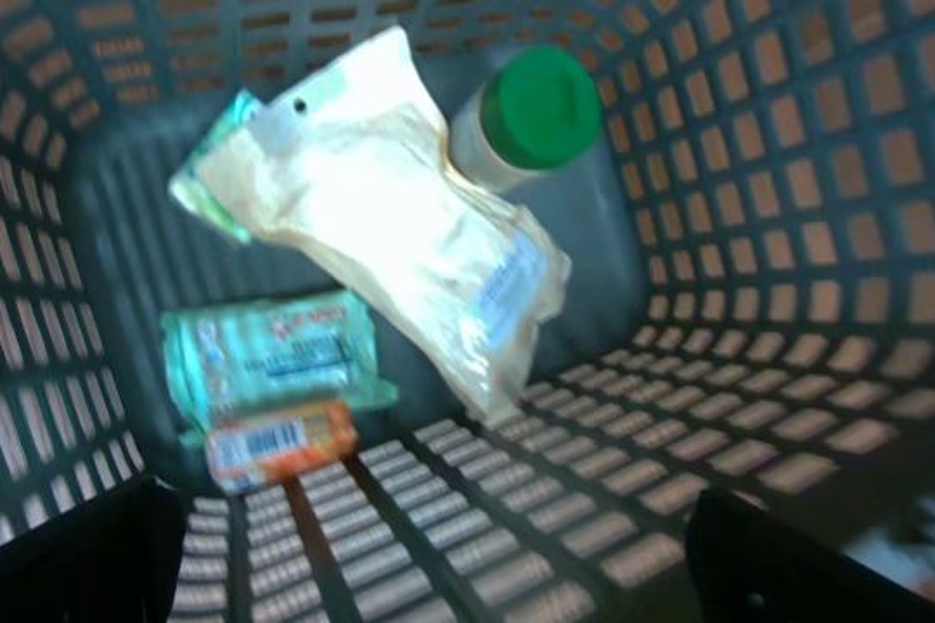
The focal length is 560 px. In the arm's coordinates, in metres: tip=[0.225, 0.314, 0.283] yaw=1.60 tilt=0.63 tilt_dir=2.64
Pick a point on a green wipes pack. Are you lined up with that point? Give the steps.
Green wipes pack: at (264, 353)
Going straight down, the gripper lands at: (281, 400)
Gap right in the image ≈ -0.010 m
Gap up in the image ≈ 0.026 m
Image right, in the arm's axes = (cos(yaw), sin(yaw)) = (cos(1.60), sin(1.60)) = (-0.029, 1.000)
Image up, in the arm's axes = (-sin(yaw), cos(yaw)) = (-1.000, -0.029)
Move = gap right × image right + gap up × image up = -0.010 × (-0.029, 1.000) + 0.026 × (-1.000, -0.029) = (-0.026, -0.011) m
New position = tip + move = (0.225, 0.314) + (-0.026, -0.011) = (0.199, 0.303) m
Distance to move = √((-0.026)² + (-0.011)²) = 0.028 m
Lined up (within 0.02 m)? 0.028 ≥ 0.02, so no
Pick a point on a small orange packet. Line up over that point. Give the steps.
Small orange packet: at (276, 443)
Going straight down, the gripper lands at: (281, 400)
Gap right in the image ≈ -0.006 m
Gap up in the image ≈ -0.021 m
Image right, in the arm's axes = (cos(yaw), sin(yaw)) = (cos(1.60), sin(1.60)) = (-0.029, 1.000)
Image up, in the arm's axes = (-sin(yaw), cos(yaw)) = (-1.000, -0.029)
Move = gap right × image right + gap up × image up = -0.006 × (-0.029, 1.000) + (-0.021) × (-1.000, -0.029) = (0.021, -0.005) m
New position = tip + move = (0.225, 0.314) + (0.021, -0.005) = (0.246, 0.309) m
Distance to move = √(0.021² + (-0.005)²) = 0.022 m
Lined up already (within 0.02 m)? 0.022 ≥ 0.02, so no
